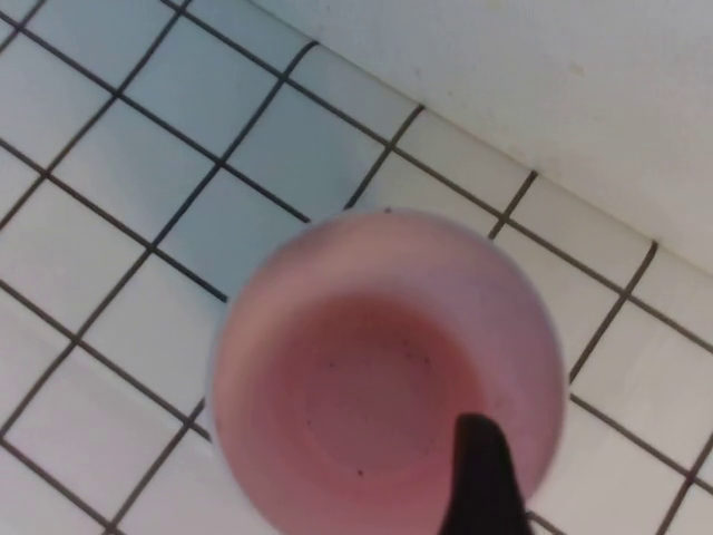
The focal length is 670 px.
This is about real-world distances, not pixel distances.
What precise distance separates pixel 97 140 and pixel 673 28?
0.199 metres

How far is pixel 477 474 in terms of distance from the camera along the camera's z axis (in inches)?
3.61

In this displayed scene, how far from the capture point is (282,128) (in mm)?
261

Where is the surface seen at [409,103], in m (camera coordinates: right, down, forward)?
(0.025, -0.070, 0.272)

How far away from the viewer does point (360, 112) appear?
0.269m

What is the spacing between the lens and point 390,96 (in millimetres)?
270

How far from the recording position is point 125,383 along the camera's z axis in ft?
0.785

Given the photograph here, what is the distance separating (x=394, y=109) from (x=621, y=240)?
0.328 ft

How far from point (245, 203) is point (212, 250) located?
0.022 metres

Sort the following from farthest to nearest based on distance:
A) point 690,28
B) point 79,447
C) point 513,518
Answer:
point 79,447 > point 690,28 > point 513,518

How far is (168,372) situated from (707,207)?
18.6cm

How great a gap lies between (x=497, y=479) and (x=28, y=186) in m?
0.228

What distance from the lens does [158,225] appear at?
25.2 cm

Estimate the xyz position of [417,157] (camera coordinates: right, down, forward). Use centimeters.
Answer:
(2.8, -4.7, 26.8)

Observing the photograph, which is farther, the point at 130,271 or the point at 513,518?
the point at 130,271

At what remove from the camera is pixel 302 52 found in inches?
10.93

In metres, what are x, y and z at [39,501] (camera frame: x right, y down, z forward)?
(-0.104, 0.077, 0.230)

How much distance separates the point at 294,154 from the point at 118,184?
0.220ft

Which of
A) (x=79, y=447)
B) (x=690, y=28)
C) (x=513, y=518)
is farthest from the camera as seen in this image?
(x=79, y=447)

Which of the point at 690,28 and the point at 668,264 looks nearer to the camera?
the point at 690,28

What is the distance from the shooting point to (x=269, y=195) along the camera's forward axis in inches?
10.24

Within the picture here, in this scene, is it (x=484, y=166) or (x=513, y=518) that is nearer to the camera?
(x=513, y=518)

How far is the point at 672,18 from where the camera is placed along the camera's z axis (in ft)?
0.514
